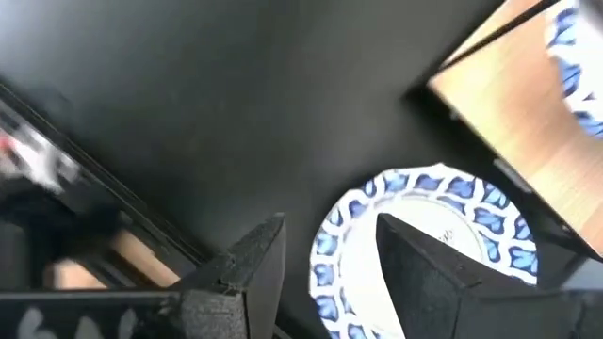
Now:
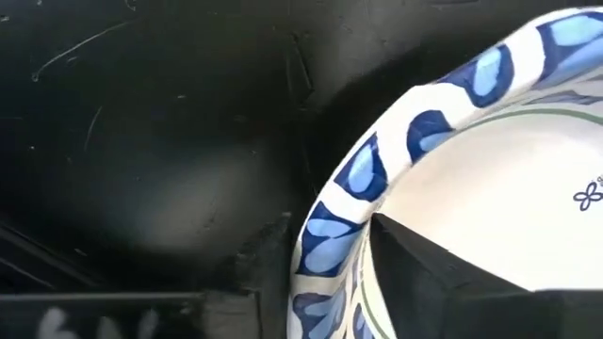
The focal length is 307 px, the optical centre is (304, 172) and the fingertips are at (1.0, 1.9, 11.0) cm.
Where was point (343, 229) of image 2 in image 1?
[328, 237]
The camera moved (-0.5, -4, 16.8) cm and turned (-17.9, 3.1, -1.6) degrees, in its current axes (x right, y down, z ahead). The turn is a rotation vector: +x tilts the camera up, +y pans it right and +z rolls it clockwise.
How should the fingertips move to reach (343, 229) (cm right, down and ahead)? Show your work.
In image 1: (328, 237)
Lens distortion: small
Without the rotation = (328, 237) rotated by (17.9, -3.1, 1.6) degrees = (310, 140)
Shift in y = 140 - 229 = -89 px
Pixels from centre = 140 - 172 = -32 px
Depth = (focal length · move down - pixels from centre · move ahead) / shift = (307 · (-4) - (-32) · 16.8) / (-89) = (-1228 - (-537.6)) / (-89) = -690.4 / (-89) = 7.8 cm
Right of the camera = (x - centre x) · depth / focal length = (343 - 304) · 7.8 / 307 = 1.0 cm
Down from the camera = (y - centre y) · depth / focal length = (229 - 172) · 7.8 / 307 = 1.4 cm
From the fingertips = (right, down, depth) - fingertips = (1.0, 1.4, 7.8) - (1.0, 1.9, 11.0) = (0.0, -0.5, -3.2) cm
Between the fingers? maybe
